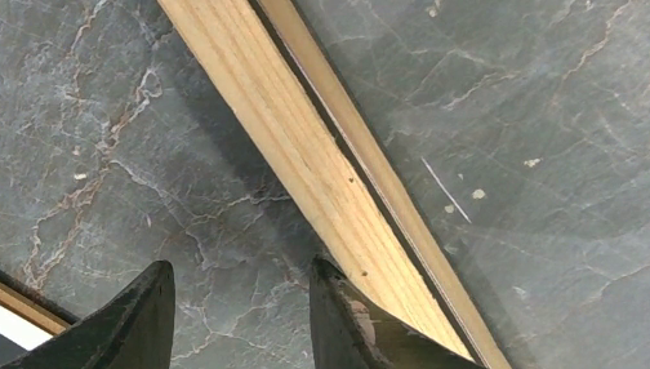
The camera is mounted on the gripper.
I'd like to know which is nearer the camera: pixel (x=0, y=256) or pixel (x=334, y=164). Answer: In the comparison between pixel (x=0, y=256) and pixel (x=334, y=164), the closer to the camera is pixel (x=334, y=164).
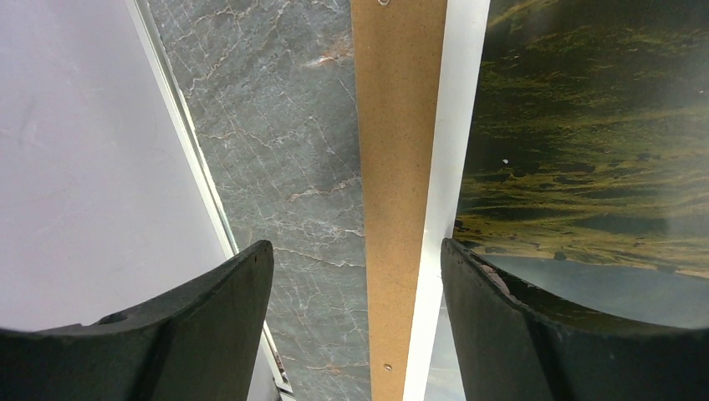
I'd like to know which is nearer the camera: pixel (x=270, y=327) or pixel (x=472, y=357). Answer: In the comparison between pixel (x=270, y=327) and pixel (x=472, y=357), the closer to the camera is pixel (x=472, y=357).
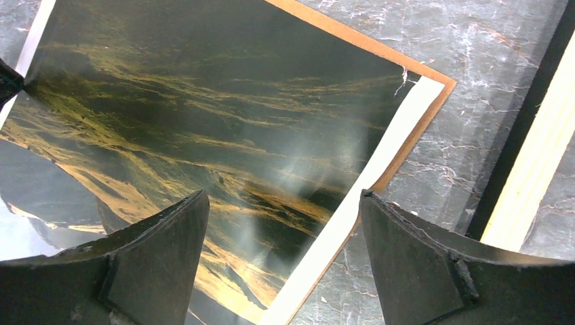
I'd like to know which is nearer the camera: pixel (x=547, y=137) or pixel (x=48, y=19). Answer: In the comparison between pixel (x=547, y=137) and pixel (x=48, y=19), the closer to the camera is pixel (x=547, y=137).
